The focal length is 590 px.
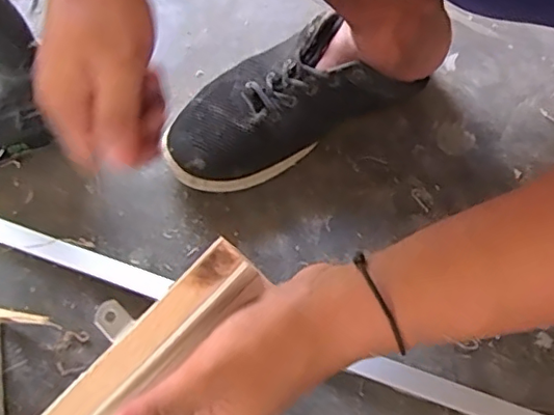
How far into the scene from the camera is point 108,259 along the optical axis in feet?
1.578

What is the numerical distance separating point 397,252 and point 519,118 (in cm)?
34.3

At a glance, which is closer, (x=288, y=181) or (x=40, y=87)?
(x=40, y=87)

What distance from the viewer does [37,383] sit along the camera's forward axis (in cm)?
44.2

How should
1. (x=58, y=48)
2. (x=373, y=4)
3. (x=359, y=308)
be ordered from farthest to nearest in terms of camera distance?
(x=373, y=4) → (x=58, y=48) → (x=359, y=308)

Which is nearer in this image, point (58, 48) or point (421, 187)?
point (58, 48)

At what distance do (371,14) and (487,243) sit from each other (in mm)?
240

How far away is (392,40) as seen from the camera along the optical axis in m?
0.459

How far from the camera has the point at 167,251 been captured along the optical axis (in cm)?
48.9

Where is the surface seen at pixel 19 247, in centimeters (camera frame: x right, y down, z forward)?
(-20.9, 3.2, 47.8)

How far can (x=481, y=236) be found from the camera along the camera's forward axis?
25.6 centimetres

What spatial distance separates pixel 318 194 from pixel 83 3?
274mm

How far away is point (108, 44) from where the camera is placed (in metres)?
0.297

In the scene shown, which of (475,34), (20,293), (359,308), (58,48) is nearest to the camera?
(359,308)

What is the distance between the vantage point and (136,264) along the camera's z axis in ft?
1.582

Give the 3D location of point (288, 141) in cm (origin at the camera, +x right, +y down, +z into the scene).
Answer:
(1.0, -5.6, 49.9)

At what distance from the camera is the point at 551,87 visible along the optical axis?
0.569m

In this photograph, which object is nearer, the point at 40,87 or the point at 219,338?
the point at 219,338

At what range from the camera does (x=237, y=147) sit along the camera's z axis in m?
0.489

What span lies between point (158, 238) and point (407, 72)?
25.4cm

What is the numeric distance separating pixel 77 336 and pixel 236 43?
0.318 metres

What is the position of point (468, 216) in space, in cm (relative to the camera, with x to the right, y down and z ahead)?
(8.8, 0.4, 27.1)

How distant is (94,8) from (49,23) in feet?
0.099
